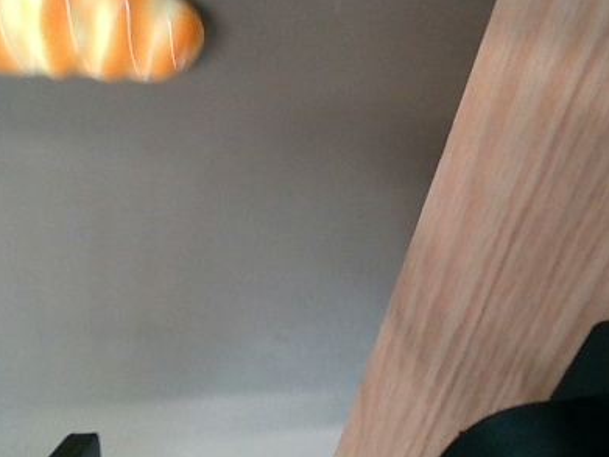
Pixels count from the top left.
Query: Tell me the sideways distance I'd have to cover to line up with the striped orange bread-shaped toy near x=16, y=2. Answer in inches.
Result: Probably 4.6 in left.
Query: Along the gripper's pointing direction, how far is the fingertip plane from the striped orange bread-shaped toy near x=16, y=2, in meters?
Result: About 0.115 m, forward only.
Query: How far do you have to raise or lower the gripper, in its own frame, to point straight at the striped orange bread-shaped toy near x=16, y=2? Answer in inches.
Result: It's 5.0 in up in the gripper's frame.
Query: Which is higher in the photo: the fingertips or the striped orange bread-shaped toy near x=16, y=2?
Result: In the photo, the striped orange bread-shaped toy near x=16, y=2 appears higher than the fingertips.
